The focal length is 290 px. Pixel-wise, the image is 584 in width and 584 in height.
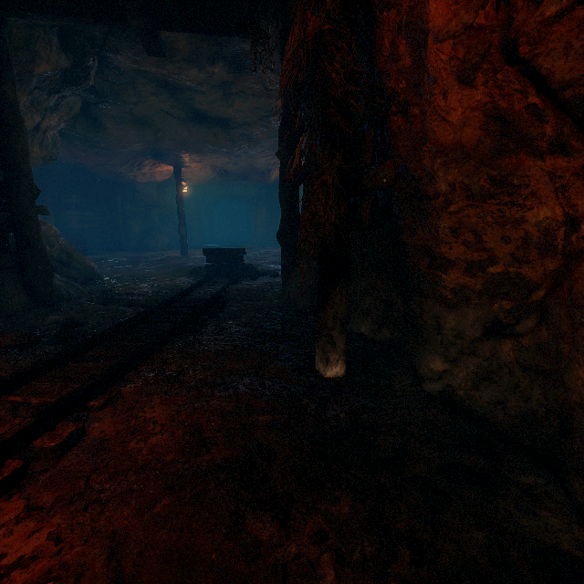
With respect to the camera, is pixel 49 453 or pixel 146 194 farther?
pixel 146 194

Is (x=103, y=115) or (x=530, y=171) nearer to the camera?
(x=530, y=171)

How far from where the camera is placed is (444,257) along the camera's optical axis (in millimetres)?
2021

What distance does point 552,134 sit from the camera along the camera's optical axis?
1292 mm

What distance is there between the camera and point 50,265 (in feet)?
15.8

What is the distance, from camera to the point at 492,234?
173 centimetres

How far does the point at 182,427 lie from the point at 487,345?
2.13m

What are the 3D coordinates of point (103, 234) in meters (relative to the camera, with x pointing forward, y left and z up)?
(18.66, 12.04, 3.64)

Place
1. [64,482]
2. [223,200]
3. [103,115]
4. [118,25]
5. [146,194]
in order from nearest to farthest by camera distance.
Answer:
[64,482] < [118,25] < [103,115] < [146,194] < [223,200]

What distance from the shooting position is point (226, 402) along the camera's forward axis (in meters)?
2.16

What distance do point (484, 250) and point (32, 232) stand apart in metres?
5.88

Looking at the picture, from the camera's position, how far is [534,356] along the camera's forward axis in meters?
1.68

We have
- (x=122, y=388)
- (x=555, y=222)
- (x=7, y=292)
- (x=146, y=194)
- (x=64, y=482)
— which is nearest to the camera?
(x=555, y=222)

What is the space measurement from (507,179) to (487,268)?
53 centimetres

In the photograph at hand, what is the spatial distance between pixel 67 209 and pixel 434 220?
75.8 feet

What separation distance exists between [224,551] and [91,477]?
0.92 metres

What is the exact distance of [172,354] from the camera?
2900mm

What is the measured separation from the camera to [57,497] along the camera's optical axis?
156cm

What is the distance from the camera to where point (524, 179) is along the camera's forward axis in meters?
1.49

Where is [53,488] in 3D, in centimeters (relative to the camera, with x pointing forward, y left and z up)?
(161, 132, -109)

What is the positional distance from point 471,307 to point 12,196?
19.8 feet

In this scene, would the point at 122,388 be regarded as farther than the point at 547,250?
Yes

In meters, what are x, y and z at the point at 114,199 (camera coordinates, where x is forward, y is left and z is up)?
(18.58, 11.29, 5.89)
